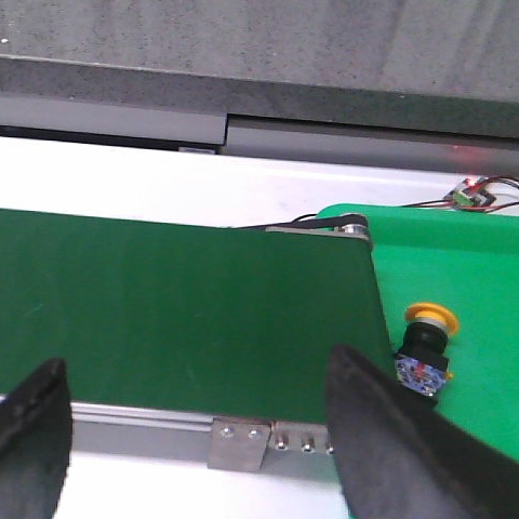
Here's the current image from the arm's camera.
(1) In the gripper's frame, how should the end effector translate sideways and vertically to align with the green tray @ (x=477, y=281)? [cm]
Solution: Aligning the claw with the green tray @ (x=477, y=281) in the gripper's own frame takes 23.9 cm right and 11.8 cm down.
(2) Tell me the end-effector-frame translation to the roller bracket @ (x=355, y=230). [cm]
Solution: It's 11.7 cm right, 5.8 cm down and 28.2 cm forward in the gripper's frame.
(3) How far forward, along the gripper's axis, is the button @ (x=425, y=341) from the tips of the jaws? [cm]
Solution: Roughly 23.7 cm ahead of the tips.
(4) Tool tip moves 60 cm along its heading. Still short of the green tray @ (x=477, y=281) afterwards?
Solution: No
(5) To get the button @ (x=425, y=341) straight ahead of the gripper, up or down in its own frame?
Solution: In the tool frame, pointing straight at the button @ (x=425, y=341) requires the gripper to move down.
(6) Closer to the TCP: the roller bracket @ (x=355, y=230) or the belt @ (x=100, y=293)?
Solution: the belt
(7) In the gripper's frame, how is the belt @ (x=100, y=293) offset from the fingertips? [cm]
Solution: The hand-frame displacement from the fingertips to the belt @ (x=100, y=293) is 6.5 cm left, 8.0 cm down and 21.8 cm forward.
